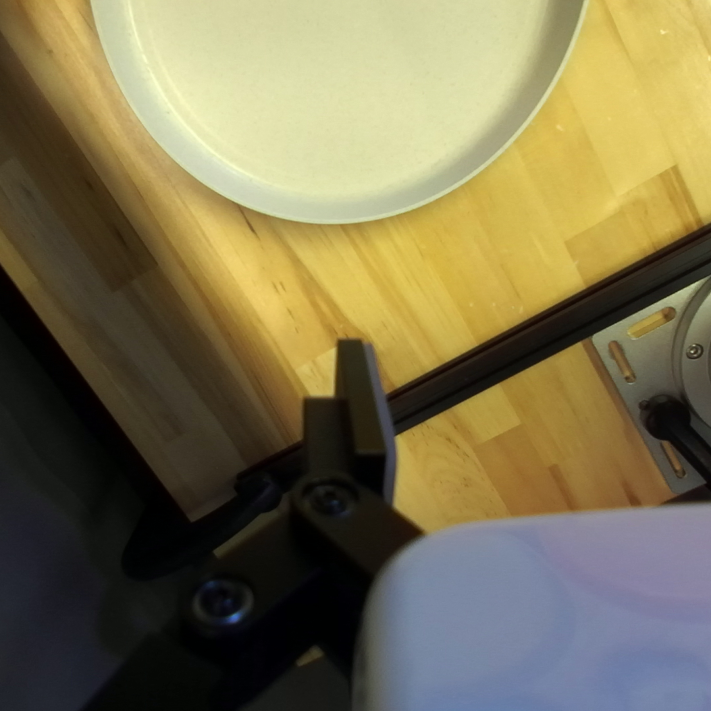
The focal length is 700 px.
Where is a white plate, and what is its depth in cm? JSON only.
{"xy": [332, 107], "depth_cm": 38.2}
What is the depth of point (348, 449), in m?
0.115
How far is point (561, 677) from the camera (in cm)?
6.3
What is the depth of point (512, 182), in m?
0.394
